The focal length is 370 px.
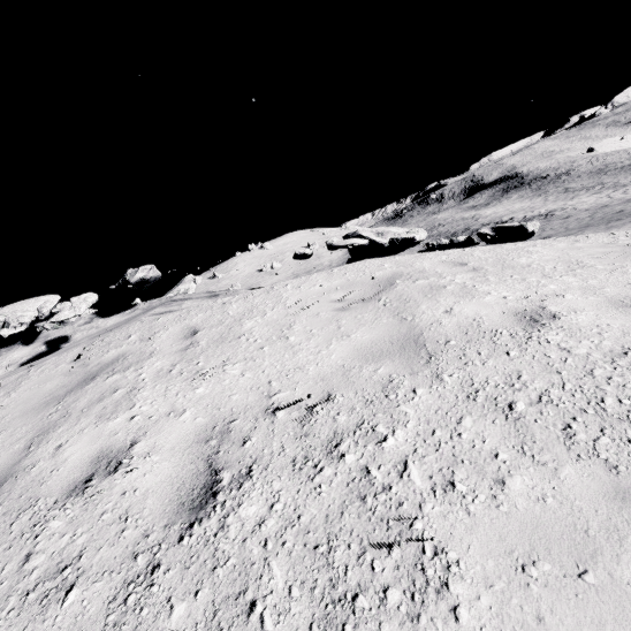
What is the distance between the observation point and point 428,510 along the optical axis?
2.09 meters

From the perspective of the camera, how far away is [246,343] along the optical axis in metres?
4.63

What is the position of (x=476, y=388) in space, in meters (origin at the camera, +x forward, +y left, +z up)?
(2.83, -1.20, -0.54)

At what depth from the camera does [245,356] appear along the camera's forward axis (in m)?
4.35

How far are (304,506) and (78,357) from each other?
480 cm

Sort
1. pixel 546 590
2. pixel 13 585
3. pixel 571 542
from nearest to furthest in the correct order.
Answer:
1. pixel 546 590
2. pixel 571 542
3. pixel 13 585

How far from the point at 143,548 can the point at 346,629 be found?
142 centimetres

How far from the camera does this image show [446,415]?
8.79ft

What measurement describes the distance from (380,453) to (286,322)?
2663 millimetres

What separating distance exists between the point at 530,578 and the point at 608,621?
265mm

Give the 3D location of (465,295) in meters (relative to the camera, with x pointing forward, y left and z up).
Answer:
(4.33, -1.73, 0.24)

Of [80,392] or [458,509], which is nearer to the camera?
[458,509]

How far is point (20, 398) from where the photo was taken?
4.87 m

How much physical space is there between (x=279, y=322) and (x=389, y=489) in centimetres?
302

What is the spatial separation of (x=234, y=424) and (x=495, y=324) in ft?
8.45

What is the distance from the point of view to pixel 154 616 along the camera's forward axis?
2015 mm

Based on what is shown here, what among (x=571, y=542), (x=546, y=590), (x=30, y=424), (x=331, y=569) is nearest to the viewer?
(x=546, y=590)

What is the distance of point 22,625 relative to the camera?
2.10 metres

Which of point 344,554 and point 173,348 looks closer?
point 344,554

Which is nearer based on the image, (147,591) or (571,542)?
(571,542)

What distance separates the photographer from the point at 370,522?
213cm

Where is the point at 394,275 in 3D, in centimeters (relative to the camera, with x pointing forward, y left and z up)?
(544, -115, 59)

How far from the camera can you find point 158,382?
13.8 ft
